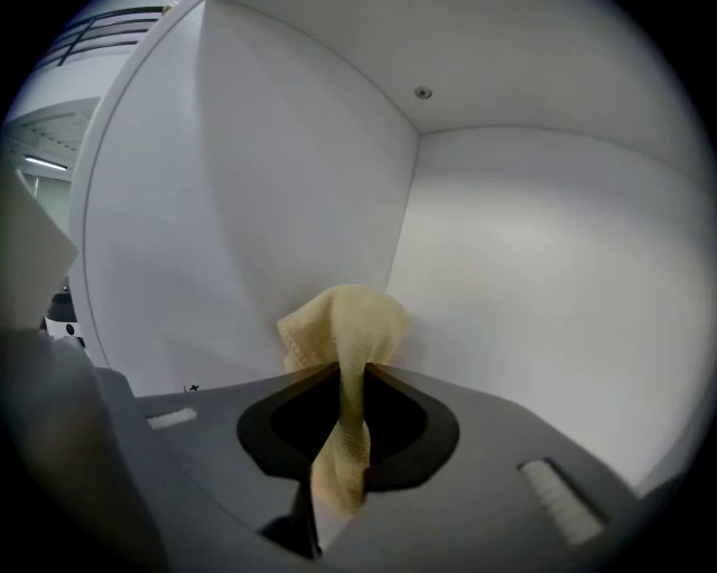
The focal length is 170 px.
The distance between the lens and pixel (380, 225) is 15.6 centimeters.
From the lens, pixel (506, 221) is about 10.8 centimeters away.
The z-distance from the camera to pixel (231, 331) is 9.0 centimeters.
